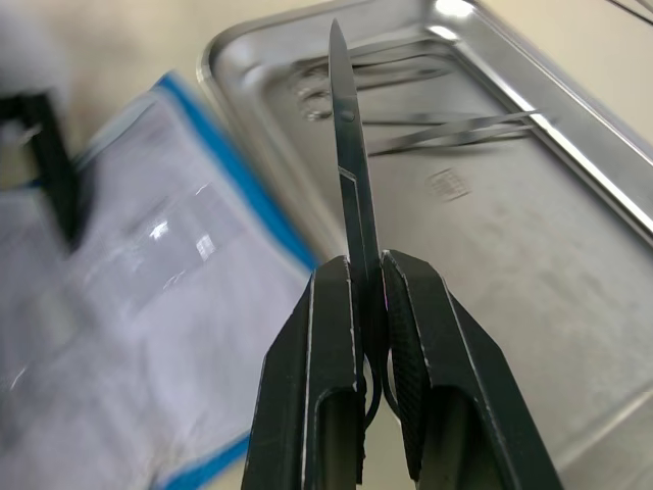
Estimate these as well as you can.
Compute the depth of the spot at (x=29, y=344) in camera coordinates. Use millimeters. Roughly is fine. Just the number.
170
Is the spot at (x=439, y=26) more distant from the camera than 400 millimeters? (yes/no)
no
What distance separates the spot at (x=453, y=45) from the camera (millimeters)? Roughly is fine. Just the number.
302
Which is further into the scene, the spot at (x=207, y=445) or the spot at (x=467, y=254)?
spot at (x=467, y=254)
Depth estimate for the spot at (x=510, y=41), please. Use millimeters. Roughly is fine. Just the number.
275
Please report the distance between the lens and the spot at (x=589, y=115). Use millimeters. Roughly is fine. Just the number.
250
